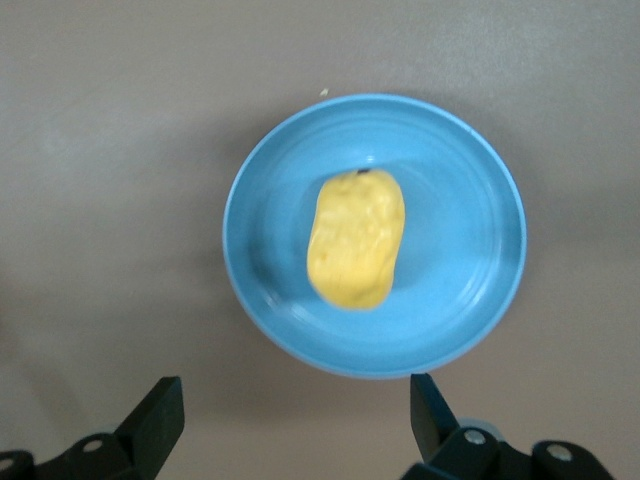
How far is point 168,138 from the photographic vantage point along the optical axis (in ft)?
0.90

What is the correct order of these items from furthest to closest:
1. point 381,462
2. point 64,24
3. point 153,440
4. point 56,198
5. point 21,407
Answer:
point 21,407 → point 381,462 → point 56,198 → point 64,24 → point 153,440

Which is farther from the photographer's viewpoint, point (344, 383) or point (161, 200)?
point (344, 383)

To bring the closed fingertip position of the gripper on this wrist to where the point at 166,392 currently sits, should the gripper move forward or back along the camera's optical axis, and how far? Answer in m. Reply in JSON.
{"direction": "back", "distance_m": 0.029}

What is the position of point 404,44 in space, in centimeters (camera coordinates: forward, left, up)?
(23.1, -4.9, 11.8)

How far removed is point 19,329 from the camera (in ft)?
1.19

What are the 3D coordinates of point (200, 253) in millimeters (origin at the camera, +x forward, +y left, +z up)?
(302, 95, -9)

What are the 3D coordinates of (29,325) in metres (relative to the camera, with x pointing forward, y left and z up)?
(0.358, 0.274, -0.079)

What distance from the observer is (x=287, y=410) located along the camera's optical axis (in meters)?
0.34

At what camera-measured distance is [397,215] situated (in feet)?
0.75

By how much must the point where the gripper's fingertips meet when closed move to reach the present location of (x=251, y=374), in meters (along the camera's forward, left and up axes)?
(0.170, 0.050, -0.055)

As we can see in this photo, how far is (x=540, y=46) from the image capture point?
22.0 centimetres

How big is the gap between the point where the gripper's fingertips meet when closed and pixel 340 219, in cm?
9.8

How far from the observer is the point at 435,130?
0.23 metres

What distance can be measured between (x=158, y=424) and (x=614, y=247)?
0.917 feet

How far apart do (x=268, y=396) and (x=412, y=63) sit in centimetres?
28.5

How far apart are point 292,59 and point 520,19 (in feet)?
0.44

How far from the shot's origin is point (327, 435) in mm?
343

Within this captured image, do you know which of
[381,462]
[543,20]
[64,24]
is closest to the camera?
[543,20]

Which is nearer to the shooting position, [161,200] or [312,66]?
[312,66]

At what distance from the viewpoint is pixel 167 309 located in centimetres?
32.5

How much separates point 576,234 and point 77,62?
35.8 cm

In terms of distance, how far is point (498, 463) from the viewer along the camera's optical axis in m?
0.10

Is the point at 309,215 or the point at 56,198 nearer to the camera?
the point at 309,215

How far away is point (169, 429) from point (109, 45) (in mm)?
251

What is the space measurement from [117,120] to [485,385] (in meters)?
0.34

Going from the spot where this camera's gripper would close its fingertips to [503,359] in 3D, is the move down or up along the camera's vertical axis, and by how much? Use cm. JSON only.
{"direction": "down", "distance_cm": 2.9}
